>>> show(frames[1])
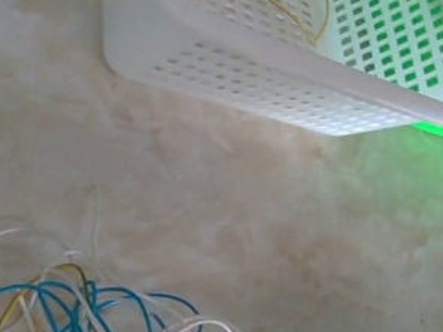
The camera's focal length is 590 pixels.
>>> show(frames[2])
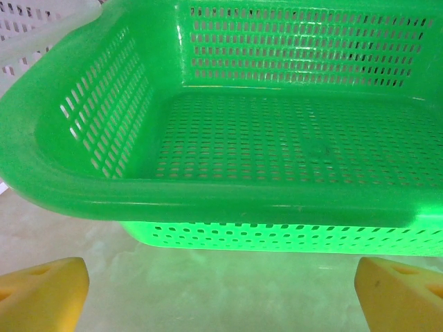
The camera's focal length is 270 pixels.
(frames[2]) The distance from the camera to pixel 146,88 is 26cm.
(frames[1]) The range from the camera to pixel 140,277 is 30cm.
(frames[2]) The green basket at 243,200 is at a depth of 9cm.
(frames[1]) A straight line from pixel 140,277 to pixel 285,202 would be 12cm long.
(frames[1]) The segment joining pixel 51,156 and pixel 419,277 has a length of 29cm.
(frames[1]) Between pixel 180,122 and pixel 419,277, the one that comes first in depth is pixel 180,122.
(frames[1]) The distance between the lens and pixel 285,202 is 38cm.
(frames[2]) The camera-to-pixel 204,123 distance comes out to 26cm.
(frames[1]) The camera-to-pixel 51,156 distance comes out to 30cm.
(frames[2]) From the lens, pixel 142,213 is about 9cm away.
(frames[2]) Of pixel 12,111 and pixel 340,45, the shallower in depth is pixel 12,111.
